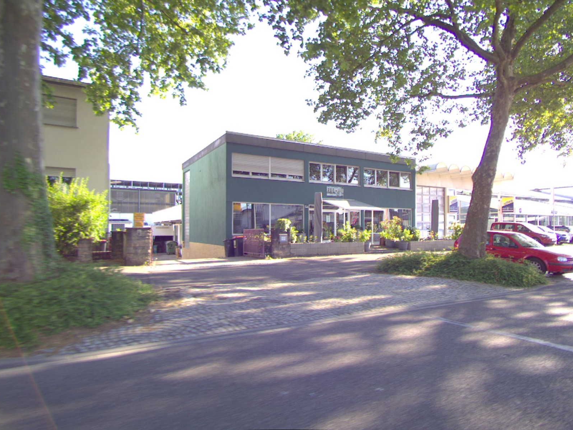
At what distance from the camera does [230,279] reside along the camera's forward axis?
9.67 metres

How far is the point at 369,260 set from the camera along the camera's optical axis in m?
14.3

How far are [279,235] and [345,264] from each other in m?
4.09

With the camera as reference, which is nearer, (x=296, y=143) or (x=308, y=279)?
(x=308, y=279)

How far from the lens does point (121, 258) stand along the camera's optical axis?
14.3 meters

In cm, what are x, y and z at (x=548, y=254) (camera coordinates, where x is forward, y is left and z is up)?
(1138, -852, -123)

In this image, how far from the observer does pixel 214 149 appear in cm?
2171

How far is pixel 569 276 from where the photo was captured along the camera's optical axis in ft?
36.5

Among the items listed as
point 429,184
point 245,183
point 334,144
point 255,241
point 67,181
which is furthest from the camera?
point 429,184

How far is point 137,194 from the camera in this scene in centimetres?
6043

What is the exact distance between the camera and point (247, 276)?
33.4 feet

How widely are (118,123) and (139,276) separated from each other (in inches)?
234

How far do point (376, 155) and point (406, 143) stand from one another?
9559 mm

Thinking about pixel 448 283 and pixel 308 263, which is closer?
pixel 448 283

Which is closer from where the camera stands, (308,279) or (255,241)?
(308,279)

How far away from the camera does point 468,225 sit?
11.3m

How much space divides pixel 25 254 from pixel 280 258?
32.3ft

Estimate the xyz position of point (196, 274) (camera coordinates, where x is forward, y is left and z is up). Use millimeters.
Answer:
(10233, 2617, -1663)

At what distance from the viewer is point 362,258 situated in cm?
1480

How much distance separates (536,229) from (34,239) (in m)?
33.3

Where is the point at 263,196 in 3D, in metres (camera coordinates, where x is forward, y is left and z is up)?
(21.42, 1.41, 1.10)

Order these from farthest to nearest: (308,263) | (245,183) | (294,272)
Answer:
(245,183), (308,263), (294,272)

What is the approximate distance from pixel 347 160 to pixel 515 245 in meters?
13.9
